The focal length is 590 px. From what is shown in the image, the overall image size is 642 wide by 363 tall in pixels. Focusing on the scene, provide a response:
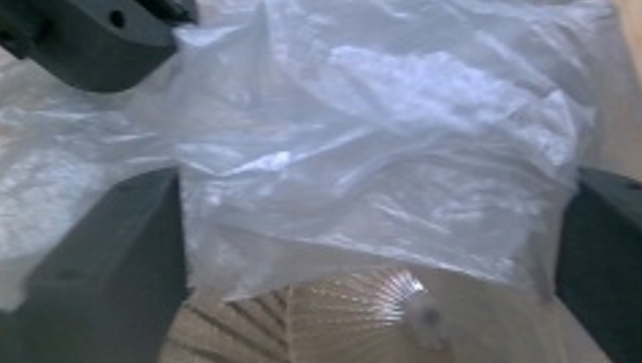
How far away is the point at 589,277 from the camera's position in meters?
0.090

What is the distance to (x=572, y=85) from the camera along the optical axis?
0.095 meters

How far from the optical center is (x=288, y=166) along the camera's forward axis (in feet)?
0.294

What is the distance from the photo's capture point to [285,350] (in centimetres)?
34.0

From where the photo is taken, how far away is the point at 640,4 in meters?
0.425

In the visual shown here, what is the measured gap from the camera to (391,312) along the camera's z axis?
34.5cm

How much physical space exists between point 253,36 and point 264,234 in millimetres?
31

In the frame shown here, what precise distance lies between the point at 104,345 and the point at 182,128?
0.039 meters

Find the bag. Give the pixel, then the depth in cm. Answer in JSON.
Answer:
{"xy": [383, 98], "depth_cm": 9.1}

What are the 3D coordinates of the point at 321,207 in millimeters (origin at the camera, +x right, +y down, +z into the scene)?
(0, 4, 89)

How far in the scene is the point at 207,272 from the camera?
0.094 meters

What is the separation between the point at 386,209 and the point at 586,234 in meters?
0.031

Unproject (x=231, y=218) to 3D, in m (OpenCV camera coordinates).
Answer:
(-0.014, 0.006, 0.090)

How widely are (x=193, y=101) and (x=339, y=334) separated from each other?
0.269 m

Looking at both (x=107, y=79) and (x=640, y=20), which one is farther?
(x=640, y=20)

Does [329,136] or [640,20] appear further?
[640,20]

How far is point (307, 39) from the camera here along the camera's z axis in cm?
9.3
